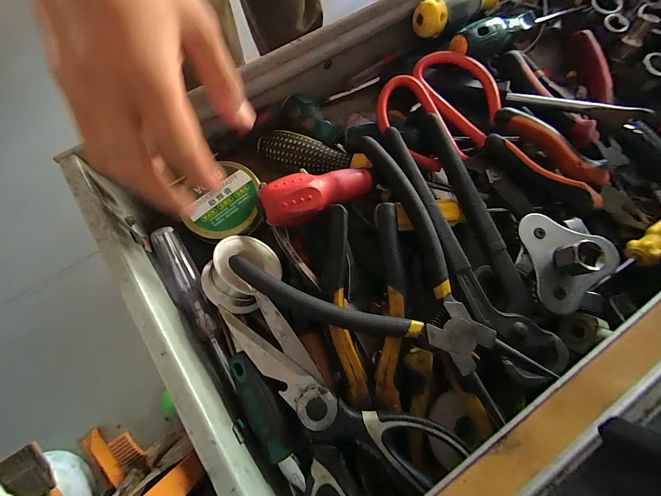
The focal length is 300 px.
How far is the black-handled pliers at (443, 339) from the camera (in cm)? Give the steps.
Edge pixels: (329, 208), (475, 376)
Actual size across the view ~ 15.3 cm
Size in pixels = sqrt((475 - 329)**2 + (376 - 208)**2) = 223 px
Depth = focal length * actual size / size in pixels = 300 * 15.3 / 223 = 20.6 cm
